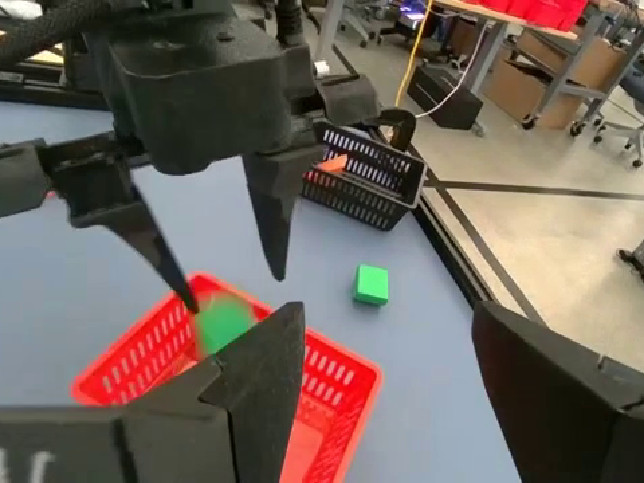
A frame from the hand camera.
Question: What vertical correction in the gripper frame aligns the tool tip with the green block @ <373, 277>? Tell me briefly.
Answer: Go 115 mm down.

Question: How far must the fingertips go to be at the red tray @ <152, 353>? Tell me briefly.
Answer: I'd put it at 227 mm.

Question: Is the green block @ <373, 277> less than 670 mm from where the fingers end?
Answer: yes

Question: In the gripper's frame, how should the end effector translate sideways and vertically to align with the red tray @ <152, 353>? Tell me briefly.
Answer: The gripper should go 138 mm left and 111 mm down.

